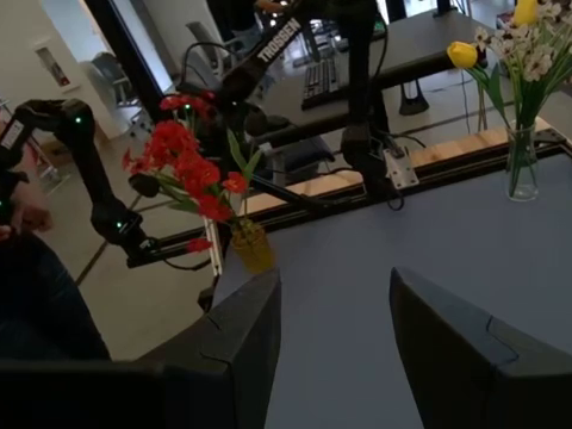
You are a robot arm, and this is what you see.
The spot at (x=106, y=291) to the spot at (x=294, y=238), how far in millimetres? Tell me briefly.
roughly 2198 millimeters
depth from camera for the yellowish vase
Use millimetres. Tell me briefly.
Depth: 760 millimeters.
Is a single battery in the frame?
no
